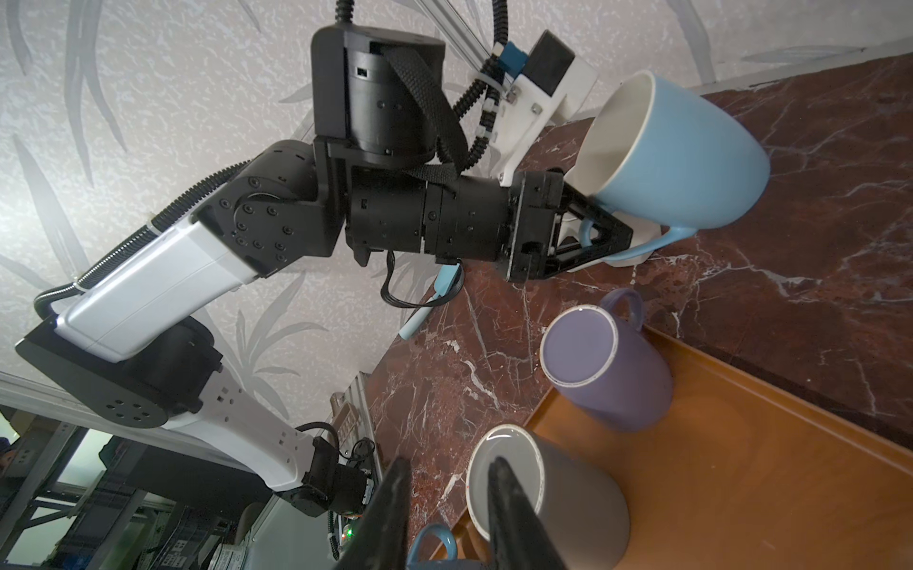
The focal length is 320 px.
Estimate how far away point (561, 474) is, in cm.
22.7
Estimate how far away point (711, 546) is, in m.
0.223
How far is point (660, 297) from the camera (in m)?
0.336
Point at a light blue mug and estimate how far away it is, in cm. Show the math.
Location: (693, 148)
Endpoints: (628, 79), (694, 232)
Size in the image = √((694 − 628)² + (232 − 79)²) = 167 px
Physical size ≈ 11.4 cm
Depth = focal length × physical size ÷ size in the image = 320 × 11.4 ÷ 167 = 21.8 cm
